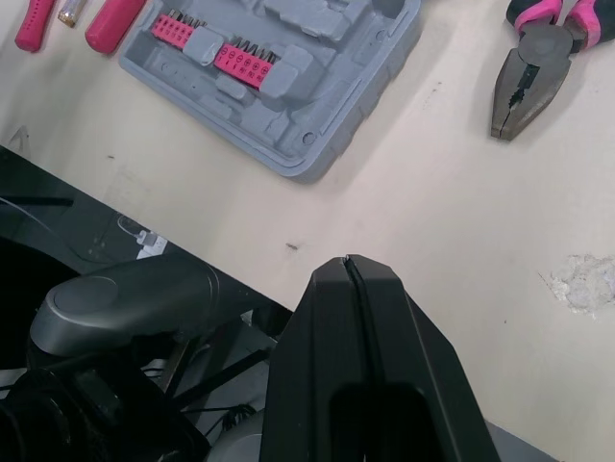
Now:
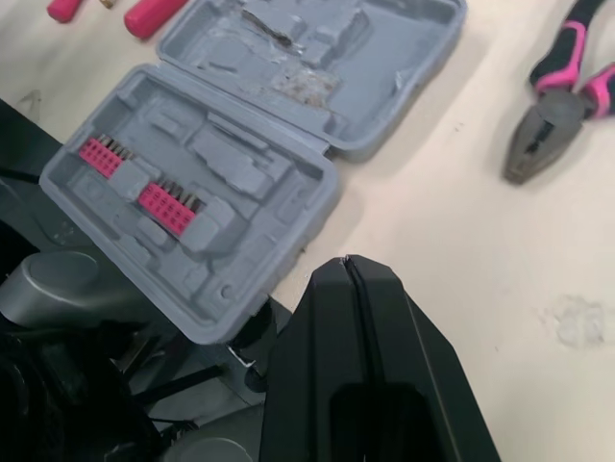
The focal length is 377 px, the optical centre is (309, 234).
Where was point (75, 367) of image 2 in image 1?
[109, 389]
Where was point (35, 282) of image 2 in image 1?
[61, 313]
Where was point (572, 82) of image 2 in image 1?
[555, 12]
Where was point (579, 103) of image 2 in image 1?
[566, 35]
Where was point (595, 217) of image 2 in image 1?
[598, 162]
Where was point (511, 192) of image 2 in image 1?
[501, 150]
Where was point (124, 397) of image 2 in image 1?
[164, 408]
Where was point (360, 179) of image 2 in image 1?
[341, 164]
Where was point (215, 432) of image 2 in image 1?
[250, 429]
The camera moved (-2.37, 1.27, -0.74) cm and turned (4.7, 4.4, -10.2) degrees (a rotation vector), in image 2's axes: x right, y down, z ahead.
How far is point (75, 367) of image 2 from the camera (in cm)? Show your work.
Same point in image 1: (109, 389)
Lens distortion: small
With the camera's turn undone = (109, 389) rotated by (-4.7, -4.4, 10.2) degrees = (32, 391)
Parallax in x = 32 − 75 = -43 px
Pixels from centre = 32 − 309 = -277 px
Depth = (focal length × move right − pixels from centre × move ahead) ÷ parallax = (377 × (-2.37) − (-277) × (-0.74)) ÷ (-43) = (-893.49 − 204.98) ÷ (-43) = -1098.47 ÷ (-43) = 25.5 cm
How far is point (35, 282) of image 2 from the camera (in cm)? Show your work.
Same point in image 1: (61, 313)
Lens distortion: small
With the camera's turn undone = (61, 313) rotated by (-4.7, -4.4, 10.2) degrees = (-1, 300)
Parallax in x = -1 − 35 = -36 px
Pixels from centre = -1 − 309 = -310 px
Depth = (focal length × move right − pixels from centre × move ahead) ÷ parallax = (377 × (-2.37) − (-310) × (-0.74)) ÷ (-36) = (-893.49 − 229.4) ÷ (-36) = -1122.89 ÷ (-36) = 31.2 cm
